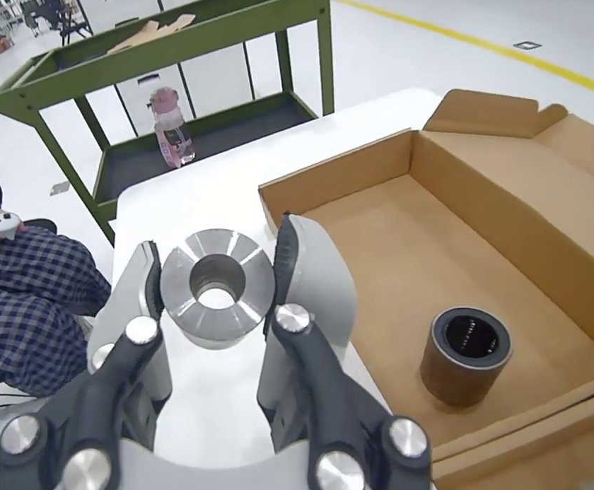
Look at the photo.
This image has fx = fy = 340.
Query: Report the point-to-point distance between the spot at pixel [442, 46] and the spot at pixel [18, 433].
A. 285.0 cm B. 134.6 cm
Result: A
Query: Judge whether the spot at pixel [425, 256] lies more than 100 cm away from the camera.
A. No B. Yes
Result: A
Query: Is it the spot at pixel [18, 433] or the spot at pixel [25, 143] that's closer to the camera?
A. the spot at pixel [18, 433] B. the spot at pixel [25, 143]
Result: A
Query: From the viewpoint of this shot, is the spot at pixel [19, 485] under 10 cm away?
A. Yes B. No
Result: A
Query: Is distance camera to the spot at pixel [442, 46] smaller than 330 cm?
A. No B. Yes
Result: B
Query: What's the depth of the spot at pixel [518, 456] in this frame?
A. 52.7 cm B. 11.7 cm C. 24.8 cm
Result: C
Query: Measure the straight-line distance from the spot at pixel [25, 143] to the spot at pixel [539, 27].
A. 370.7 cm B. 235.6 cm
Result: A
